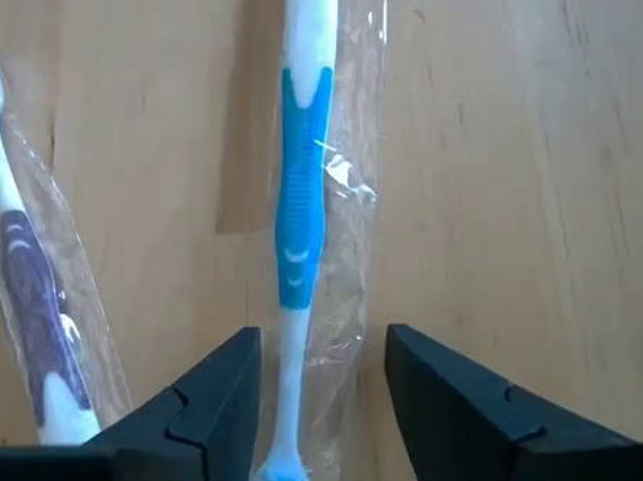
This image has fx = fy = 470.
Lateral offset direction of the purple toothbrush at column 16, row 276 relative to the TCP: left or right?
(A) right
(B) left
-> B
Estimate how far from the lens the wrapped blue toothbrush at column 301, row 218 is.
(A) 3.6 centimetres
(B) 6.0 centimetres
(C) 9.9 centimetres
-> C
the depth at the purple toothbrush at column 16, row 276?
(A) 11.7 centimetres
(B) 21.2 centimetres
(C) 6.5 centimetres
-> A
Looking through the gripper camera, what's the vertical distance between the gripper's aim line and the wrapped blue toothbrush at column 301, row 218?
(A) up: 2.9 centimetres
(B) down: 2.9 centimetres
-> A
How far laterally do the gripper fingers have to travel to be aligned with the wrapped blue toothbrush at column 301, row 218?
-> Left: 0.8 centimetres
